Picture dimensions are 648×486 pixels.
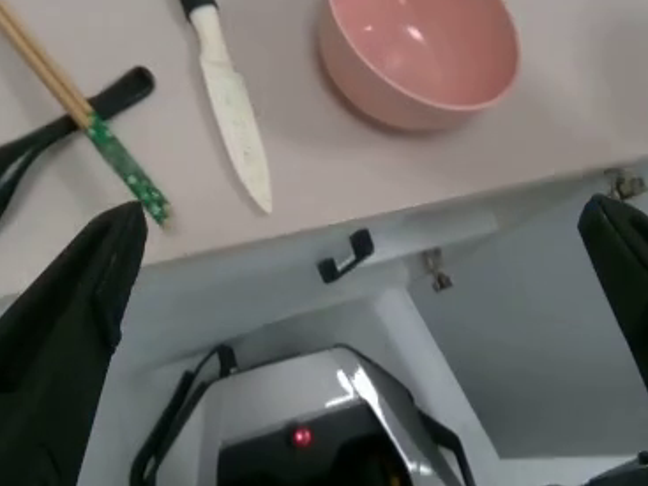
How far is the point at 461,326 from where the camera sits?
43.30 inches

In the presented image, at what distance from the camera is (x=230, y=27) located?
1.357ft

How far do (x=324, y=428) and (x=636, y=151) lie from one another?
2.020 feet

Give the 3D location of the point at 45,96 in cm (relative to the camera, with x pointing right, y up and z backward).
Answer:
(-16.6, 8.7, -34.6)

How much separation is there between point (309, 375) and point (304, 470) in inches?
5.78

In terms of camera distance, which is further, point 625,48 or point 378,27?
point 625,48

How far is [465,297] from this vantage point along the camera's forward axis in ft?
3.483

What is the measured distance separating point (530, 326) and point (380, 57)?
64.7 cm

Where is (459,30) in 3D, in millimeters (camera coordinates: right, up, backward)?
(102, 161, -443)

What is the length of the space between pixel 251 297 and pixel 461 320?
59.4 cm

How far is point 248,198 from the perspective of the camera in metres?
0.371

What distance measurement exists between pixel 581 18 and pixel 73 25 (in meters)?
0.472

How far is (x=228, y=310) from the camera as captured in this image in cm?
64.2

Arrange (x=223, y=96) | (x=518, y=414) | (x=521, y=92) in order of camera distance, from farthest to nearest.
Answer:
(x=518, y=414), (x=521, y=92), (x=223, y=96)

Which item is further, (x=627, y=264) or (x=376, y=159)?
(x=376, y=159)

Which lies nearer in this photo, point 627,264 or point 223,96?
point 627,264

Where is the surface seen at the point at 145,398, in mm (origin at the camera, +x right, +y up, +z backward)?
(-314, -272, -1013)

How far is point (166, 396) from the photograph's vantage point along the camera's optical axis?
102.7cm

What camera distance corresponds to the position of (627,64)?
0.577 m

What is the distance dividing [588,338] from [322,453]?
446 millimetres

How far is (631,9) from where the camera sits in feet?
2.019

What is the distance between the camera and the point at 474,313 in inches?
41.61

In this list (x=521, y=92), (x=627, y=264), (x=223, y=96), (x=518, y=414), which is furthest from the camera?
(x=518, y=414)
